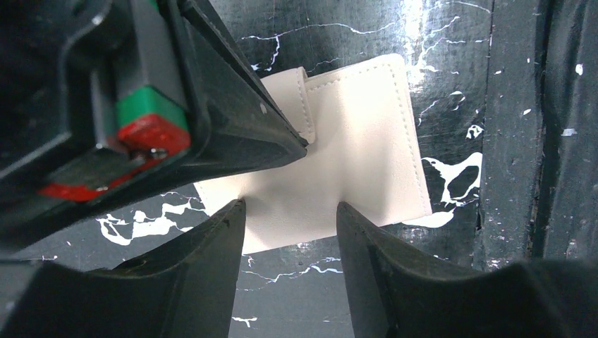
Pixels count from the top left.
Operator: Work out how far left or right the wallet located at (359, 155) is from the claw. Report lengths in inches.
Robot: Roughly 1.2 inches right.
Operator: In the approach direction, what's the distance between the fingertips and the wallet? Report lengths in inches.
Robot: Roughly 0.4 inches ahead of the tips.
